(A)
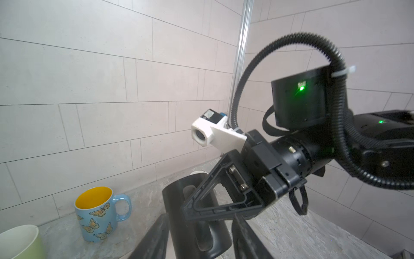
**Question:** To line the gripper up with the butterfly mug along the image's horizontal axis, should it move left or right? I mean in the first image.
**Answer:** left

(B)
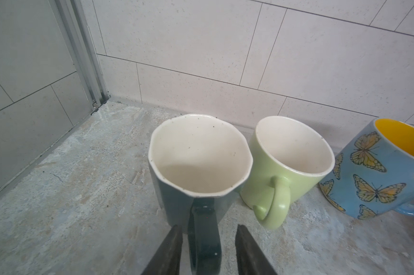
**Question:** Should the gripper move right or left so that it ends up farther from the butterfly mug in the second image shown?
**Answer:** left

